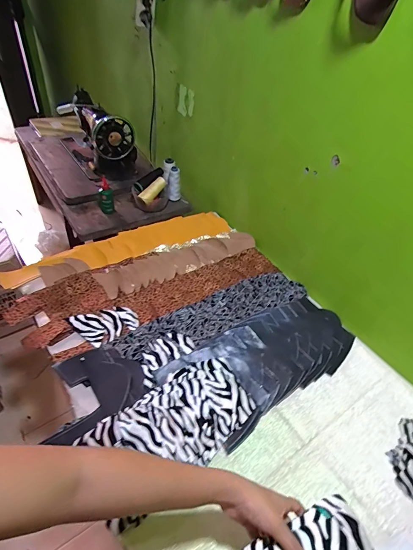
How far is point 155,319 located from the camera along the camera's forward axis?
752mm

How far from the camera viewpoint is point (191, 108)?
3.509 feet

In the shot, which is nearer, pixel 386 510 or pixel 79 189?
pixel 386 510

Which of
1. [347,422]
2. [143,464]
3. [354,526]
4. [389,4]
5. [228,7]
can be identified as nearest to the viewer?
[143,464]

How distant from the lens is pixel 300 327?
74.9cm

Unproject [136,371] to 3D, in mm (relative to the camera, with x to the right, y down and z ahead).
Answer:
(-138, 190, 647)

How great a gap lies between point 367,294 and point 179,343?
434mm

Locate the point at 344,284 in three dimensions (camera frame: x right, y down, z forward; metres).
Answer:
(0.320, 0.022, 0.761)

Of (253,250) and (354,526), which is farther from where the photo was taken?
(253,250)

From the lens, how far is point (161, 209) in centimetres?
110.1

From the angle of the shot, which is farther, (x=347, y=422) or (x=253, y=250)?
(x=253, y=250)

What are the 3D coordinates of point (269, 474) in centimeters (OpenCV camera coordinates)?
(10.6, 33.6, 54.9)

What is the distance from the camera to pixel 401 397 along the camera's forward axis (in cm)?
67.6

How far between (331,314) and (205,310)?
1.025ft

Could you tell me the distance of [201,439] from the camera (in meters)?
0.564

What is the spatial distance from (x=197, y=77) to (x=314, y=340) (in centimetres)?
85.9

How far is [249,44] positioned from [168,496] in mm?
919

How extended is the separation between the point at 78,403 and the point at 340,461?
48.6cm

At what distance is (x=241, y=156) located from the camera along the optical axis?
95.9 centimetres

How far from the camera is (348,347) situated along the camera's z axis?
745 millimetres

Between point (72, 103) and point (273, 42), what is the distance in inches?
33.33

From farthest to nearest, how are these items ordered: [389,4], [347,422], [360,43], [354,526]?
[347,422], [360,43], [389,4], [354,526]

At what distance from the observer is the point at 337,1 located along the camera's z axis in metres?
0.569
